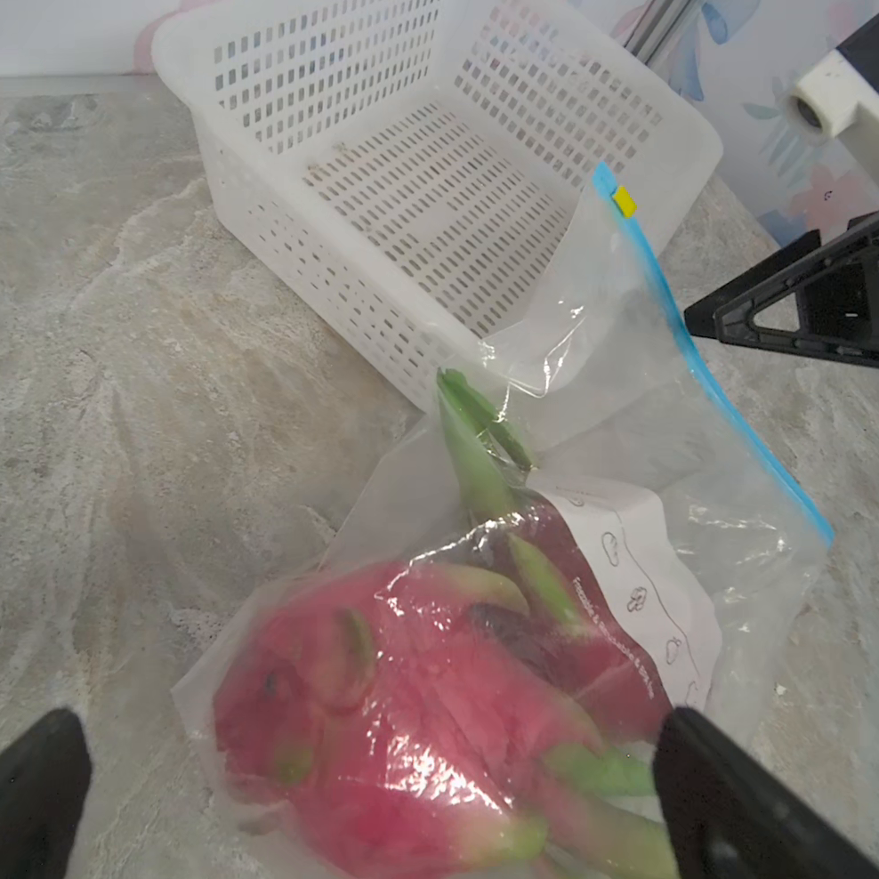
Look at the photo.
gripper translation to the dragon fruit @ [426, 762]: right by 0.6 in, down by 3.3 in and forward by 1.9 in
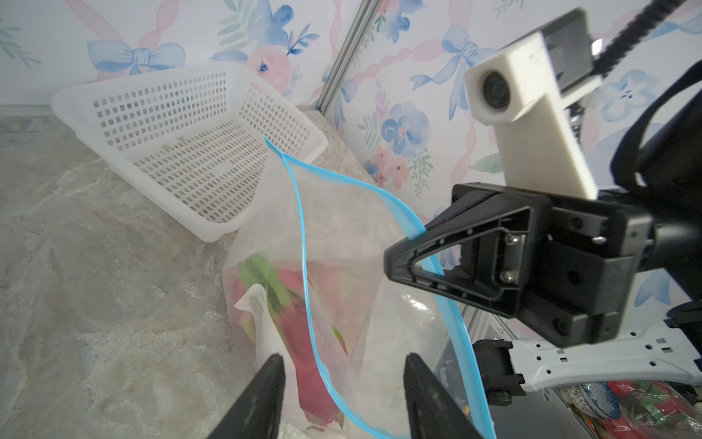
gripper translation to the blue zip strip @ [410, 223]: right by 1.5 in, up by 0.9 in and forward by 2.6 in
